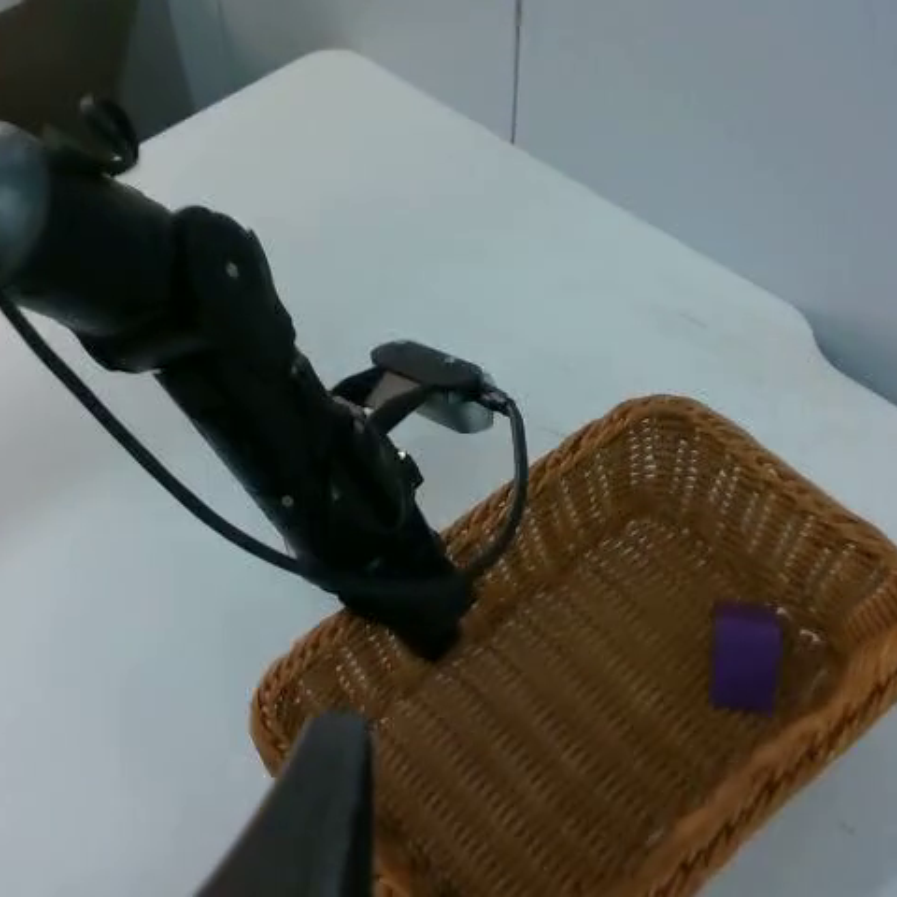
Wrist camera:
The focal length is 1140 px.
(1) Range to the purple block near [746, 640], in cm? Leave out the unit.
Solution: 58.5
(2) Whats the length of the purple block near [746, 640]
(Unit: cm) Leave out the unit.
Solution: 5.3
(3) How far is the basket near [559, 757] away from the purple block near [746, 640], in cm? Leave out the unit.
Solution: 11.3
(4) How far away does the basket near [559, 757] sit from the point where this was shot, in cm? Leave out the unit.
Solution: 58.5
